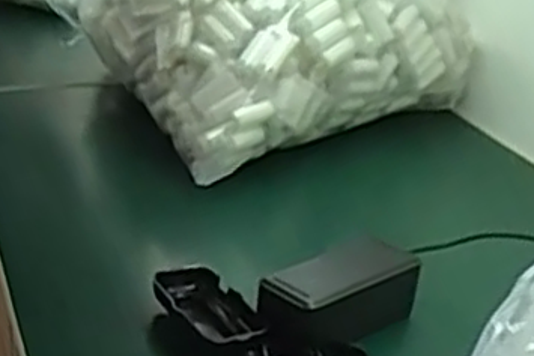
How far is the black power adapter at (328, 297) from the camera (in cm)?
71.1
